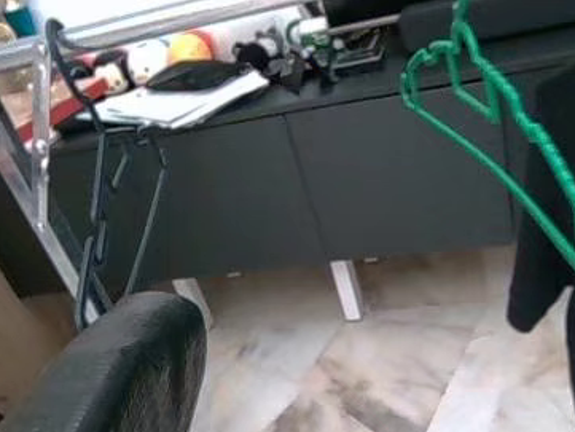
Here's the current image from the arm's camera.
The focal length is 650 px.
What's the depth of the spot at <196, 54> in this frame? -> 1.53 metres
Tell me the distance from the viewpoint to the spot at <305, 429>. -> 1.26 metres
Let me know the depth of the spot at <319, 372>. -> 1.40 metres
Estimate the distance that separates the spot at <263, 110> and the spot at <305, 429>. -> 0.62 metres
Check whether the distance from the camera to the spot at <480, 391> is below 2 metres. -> Yes
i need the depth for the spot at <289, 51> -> 1.50 metres
